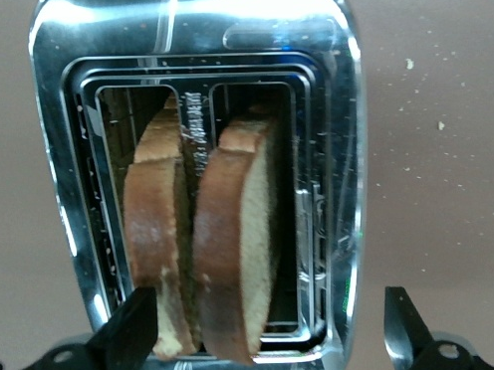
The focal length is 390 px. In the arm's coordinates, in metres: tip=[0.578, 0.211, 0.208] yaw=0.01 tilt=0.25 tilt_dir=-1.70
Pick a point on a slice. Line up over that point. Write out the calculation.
Slice: pixel (236, 257)
Going straight down, the gripper lands at: (277, 255)
Gap right in the picture ~ -0.012 m
Gap up in the picture ~ 0.024 m
Picture right, in the arm's axes = (cos(yaw), sin(yaw)) = (cos(0.01), sin(0.01)) = (1.000, 0.010)
Picture up, in the arm's axes = (-sin(yaw), cos(yaw)) = (-0.010, 1.000)
Move = gap right * picture right + gap up * picture up = -0.012 * (1.000, 0.010) + 0.024 * (-0.010, 1.000) = (-0.012, 0.024) m
New position = tip + move = (0.578, 0.211) + (-0.012, 0.024) = (0.566, 0.235) m
Distance to move = sqrt((-0.012)**2 + 0.024**2) = 0.027 m
Lined up already (within 0.02 m)? 0.027 >= 0.02, so no
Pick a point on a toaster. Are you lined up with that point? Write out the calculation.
Toaster: pixel (209, 28)
Going straight down, the gripper lands at: (277, 255)
Gap right in the picture ~ -0.025 m
Gap up in the picture ~ 0.108 m
Picture right, in the arm's axes = (cos(yaw), sin(yaw)) = (cos(0.01), sin(0.01)) = (1.000, 0.010)
Picture up, in the arm's axes = (-sin(yaw), cos(yaw)) = (-0.010, 1.000)
Move = gap right * picture right + gap up * picture up = -0.025 * (1.000, 0.010) + 0.108 * (-0.010, 1.000) = (-0.026, 0.108) m
New position = tip + move = (0.578, 0.211) + (-0.026, 0.108) = (0.552, 0.319) m
Distance to move = sqrt((-0.026)**2 + 0.108**2) = 0.111 m
Lined up (within 0.02 m)? 0.111 >= 0.02, so no
